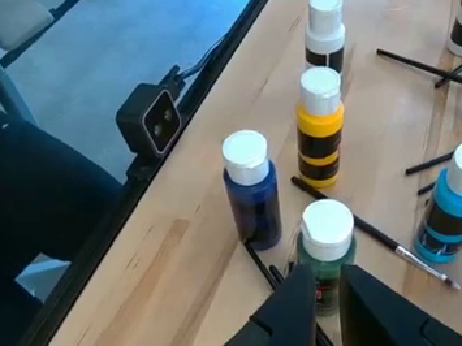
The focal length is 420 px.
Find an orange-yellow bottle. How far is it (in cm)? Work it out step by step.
Position in the image: (319, 109)
Edge pixels: (297, 127), (341, 127)
Size in pixels = 341 - 297 = 44 px
True size ≈ 3.2 cm
Distance = focal length * true size / size in pixels = 420 * 3.2 / 44 = 30.5 cm
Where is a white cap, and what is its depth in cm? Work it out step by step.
Position in the image: (326, 217)
Edge pixels: (327, 199), (327, 260)
Size in pixels = 260 - 199 = 61 px
True size ≈ 3.2 cm
Distance = focal length * true size / size in pixels = 420 * 3.2 / 61 = 22.0 cm
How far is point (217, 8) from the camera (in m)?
2.010
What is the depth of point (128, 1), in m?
2.077
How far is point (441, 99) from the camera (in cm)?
40.7
